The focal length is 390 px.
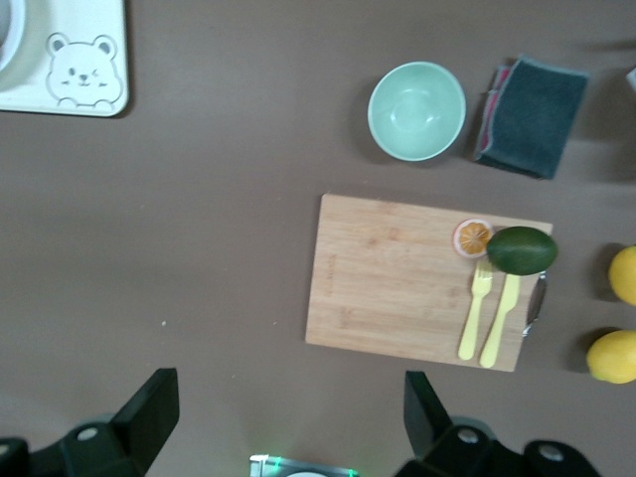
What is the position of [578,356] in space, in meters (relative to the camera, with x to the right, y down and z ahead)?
(0.401, 0.180, 0.591)

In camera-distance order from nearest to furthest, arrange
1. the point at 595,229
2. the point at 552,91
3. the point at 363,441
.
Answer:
the point at 552,91 < the point at 595,229 < the point at 363,441

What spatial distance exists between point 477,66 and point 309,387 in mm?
549

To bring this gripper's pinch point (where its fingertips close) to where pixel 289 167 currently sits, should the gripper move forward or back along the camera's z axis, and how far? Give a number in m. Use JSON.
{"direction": "forward", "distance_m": 0.403}

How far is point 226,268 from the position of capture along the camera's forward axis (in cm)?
61.1

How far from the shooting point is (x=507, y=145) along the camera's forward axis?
1.648 feet

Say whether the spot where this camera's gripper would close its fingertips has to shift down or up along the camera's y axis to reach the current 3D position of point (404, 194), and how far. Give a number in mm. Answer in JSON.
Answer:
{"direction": "up", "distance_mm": 127}

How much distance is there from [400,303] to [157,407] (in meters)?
0.487

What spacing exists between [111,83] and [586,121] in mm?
672

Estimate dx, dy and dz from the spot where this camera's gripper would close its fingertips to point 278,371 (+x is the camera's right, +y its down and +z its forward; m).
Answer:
(-0.059, 0.160, 0.479)

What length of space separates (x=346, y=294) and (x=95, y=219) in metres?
0.417

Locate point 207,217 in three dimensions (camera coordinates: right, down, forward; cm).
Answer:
(-17.5, -3.6, 59.5)

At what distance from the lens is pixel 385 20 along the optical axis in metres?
0.512

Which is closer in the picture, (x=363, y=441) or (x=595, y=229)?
(x=595, y=229)

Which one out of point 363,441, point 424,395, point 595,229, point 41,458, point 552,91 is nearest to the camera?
point 41,458

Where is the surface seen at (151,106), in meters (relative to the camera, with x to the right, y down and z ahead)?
(-0.250, -0.198, 0.565)

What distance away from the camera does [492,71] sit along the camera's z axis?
1.686ft

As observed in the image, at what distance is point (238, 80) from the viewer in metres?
0.546

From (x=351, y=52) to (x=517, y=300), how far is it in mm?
429

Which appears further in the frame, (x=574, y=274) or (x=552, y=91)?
(x=574, y=274)

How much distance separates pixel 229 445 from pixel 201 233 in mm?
391

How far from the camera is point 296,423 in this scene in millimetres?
663

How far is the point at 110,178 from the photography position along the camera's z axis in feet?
1.951

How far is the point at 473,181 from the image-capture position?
54.7cm

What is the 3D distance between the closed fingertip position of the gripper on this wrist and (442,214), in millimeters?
437

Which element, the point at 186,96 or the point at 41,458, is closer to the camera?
the point at 41,458

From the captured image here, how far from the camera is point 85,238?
0.621 m
